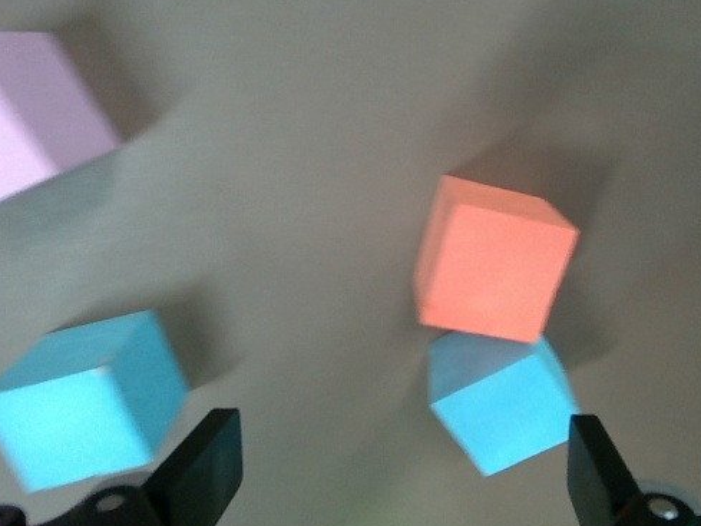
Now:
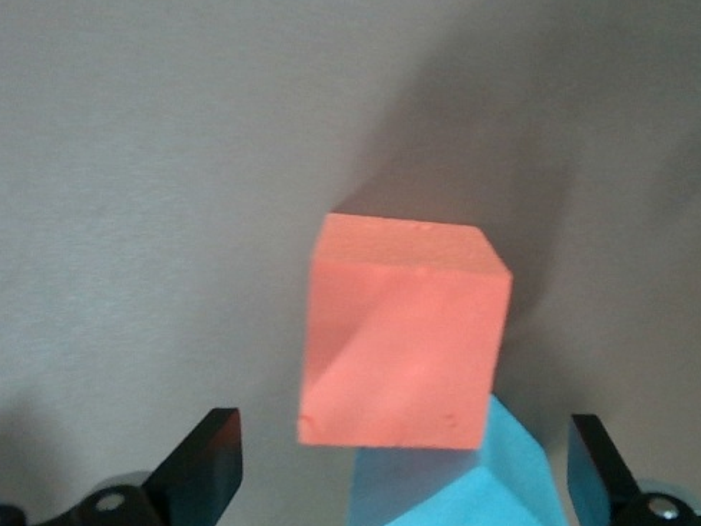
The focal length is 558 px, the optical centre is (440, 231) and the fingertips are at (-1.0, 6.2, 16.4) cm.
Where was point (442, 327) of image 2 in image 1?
[526, 257]
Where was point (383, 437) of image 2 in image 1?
[476, 326]
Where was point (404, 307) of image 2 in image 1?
[504, 241]
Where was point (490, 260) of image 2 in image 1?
[561, 219]
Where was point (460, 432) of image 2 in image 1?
[526, 329]
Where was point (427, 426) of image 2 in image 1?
[505, 322]
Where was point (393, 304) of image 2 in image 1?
[496, 238]
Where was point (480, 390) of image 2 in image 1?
[543, 303]
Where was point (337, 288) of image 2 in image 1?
[461, 220]
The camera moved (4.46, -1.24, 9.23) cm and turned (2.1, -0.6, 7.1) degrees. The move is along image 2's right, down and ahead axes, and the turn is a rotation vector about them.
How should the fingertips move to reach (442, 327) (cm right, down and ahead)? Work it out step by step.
In image 1: (526, 257)
Lens distortion: small
Without the rotation = (526, 257) rotated by (-2.1, 0.6, -7.1) degrees = (536, 266)
Parallax in x = 536 − 442 = 94 px
Pixels from centre = 536 − 440 = 96 px
Depth = (focal length × move right − pixels from centre × move ahead) / parallax = (558 × 4.46 − 96 × 9.23) / 94 = (2488.68 − 886.08) / 94 = 1602.6 / 94 = 17.0 cm
Right of the camera = (x − centre x) × depth / focal length = (442 − 440) × 17.0 / 558 = 0.1 cm
Down from the camera = (y − centre y) × depth / focal length = (327 − 231) × 17.0 / 558 = 2.9 cm
Offset = (right, down, depth) − fingertips = (0.1, 2.9, 17.0) − (-1.0, 6.2, 16.4) = (1.1, -3.3, 0.6) cm
Between the fingers? no
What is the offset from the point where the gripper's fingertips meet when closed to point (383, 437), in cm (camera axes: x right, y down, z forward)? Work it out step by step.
In image 1: (476, 326)
Lens distortion: small
Without the rotation = (476, 326) rotated by (-2.1, 0.6, -7.1) degrees = (495, 342)
Parallax in x = 495 − 383 = 112 px
Pixels from centre = 495 − 440 = 55 px
Depth = (focal length × move right − pixels from centre × move ahead) / parallax = (558 × 4.46 − 55 × 9.23) / 112 = (2488.68 − 507.65) / 112 = 1981.03 / 112 = 17.7 cm
Right of the camera = (x − centre x) × depth / focal length = (383 − 440) × 17.7 / 558 = -1.8 cm
Down from the camera = (y − centre y) × depth / focal length = (437 − 231) × 17.7 / 558 = 6.5 cm
Offset = (right, down, depth) − fingertips = (-1.8, 6.5, 17.7) − (-1.0, 6.2, 16.4) = (-0.8, 0.3, 1.3) cm
Between the fingers? maybe
